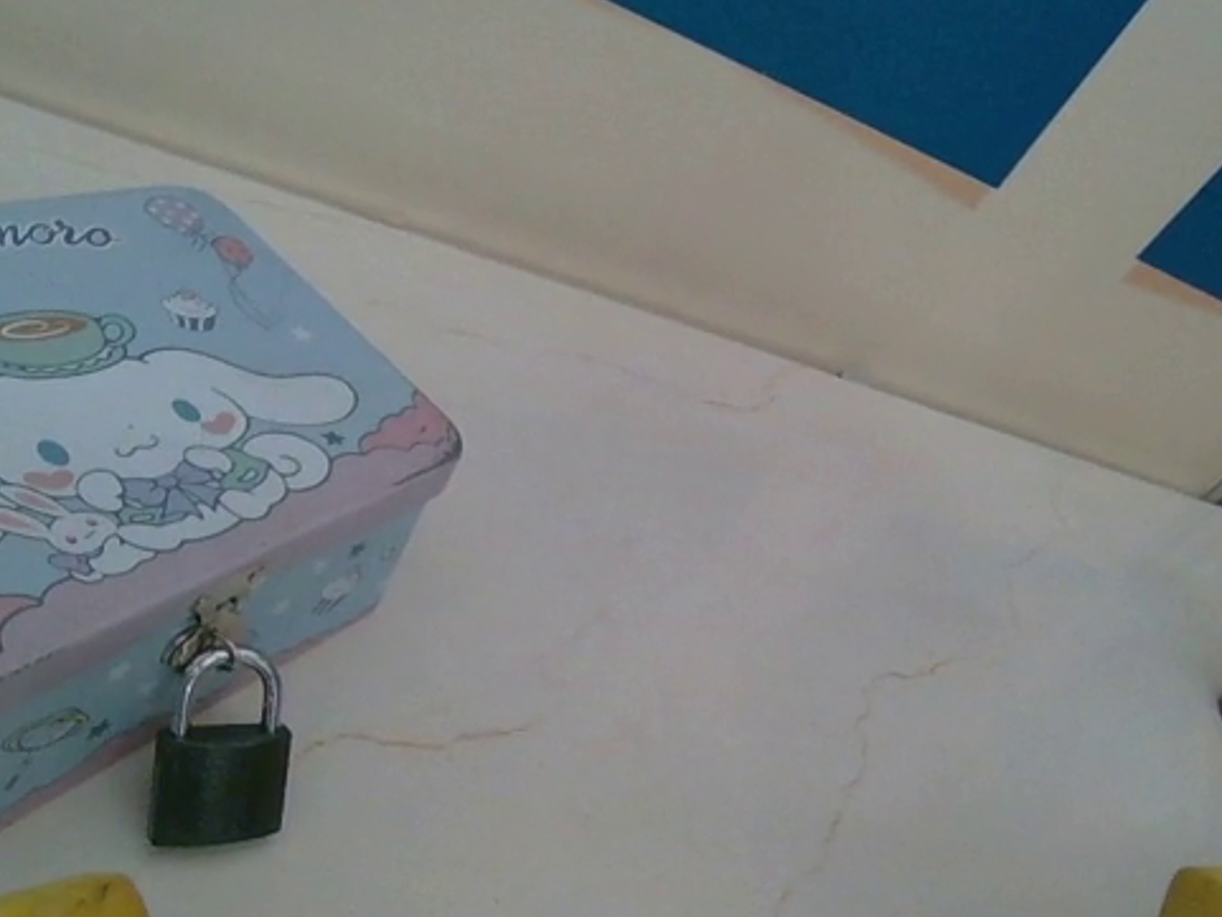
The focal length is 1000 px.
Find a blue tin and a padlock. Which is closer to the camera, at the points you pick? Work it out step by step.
Blue tin: pixel (52, 455), depth ≈ 22.4 cm
Padlock: pixel (217, 778), depth ≈ 24.7 cm
Comparison: 22.4 < 24.7
Closer to the camera: blue tin
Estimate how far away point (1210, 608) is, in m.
0.650
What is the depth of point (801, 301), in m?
0.619
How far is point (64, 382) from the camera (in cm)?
23.9
